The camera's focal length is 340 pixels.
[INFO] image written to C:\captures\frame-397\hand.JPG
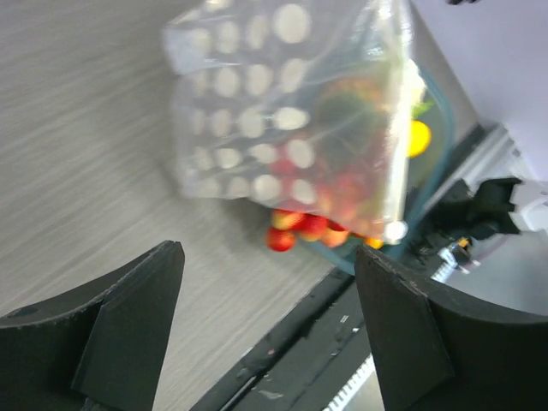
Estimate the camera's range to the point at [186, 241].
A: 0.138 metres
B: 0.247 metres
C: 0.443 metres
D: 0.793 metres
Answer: C
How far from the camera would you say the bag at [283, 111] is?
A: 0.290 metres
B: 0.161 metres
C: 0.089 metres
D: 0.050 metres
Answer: A
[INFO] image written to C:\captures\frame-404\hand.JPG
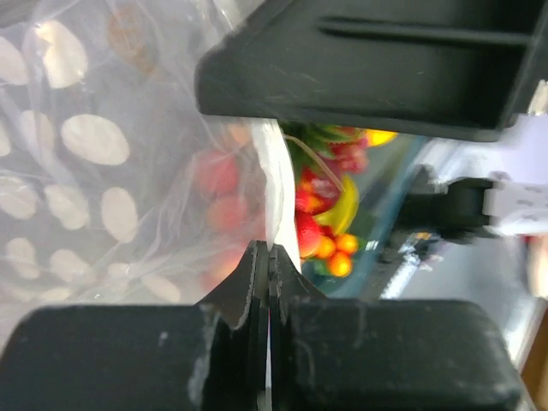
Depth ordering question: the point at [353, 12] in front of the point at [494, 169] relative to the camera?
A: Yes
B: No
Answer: A
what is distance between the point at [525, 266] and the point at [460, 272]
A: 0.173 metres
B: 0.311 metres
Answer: B
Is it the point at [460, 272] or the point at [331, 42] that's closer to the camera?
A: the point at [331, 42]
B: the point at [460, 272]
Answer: A
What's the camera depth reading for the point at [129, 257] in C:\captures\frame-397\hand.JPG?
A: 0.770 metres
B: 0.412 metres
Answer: B
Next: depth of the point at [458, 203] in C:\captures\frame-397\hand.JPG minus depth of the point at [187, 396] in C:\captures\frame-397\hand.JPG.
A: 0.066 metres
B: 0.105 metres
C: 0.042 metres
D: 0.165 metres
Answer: D
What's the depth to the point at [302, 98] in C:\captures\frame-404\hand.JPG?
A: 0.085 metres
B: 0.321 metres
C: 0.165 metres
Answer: A
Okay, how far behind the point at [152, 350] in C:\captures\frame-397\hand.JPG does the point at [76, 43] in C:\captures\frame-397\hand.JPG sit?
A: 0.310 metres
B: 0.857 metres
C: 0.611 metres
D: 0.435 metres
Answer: A
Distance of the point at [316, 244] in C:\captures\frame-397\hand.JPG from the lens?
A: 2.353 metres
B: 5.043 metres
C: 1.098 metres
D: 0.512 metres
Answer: D
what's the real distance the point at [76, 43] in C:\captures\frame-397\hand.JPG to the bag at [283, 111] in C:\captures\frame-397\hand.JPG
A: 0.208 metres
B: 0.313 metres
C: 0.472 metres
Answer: B
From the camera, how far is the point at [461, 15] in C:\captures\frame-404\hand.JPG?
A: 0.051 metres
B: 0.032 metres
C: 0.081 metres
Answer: C
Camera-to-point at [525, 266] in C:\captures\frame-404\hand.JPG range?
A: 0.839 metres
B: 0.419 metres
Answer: A
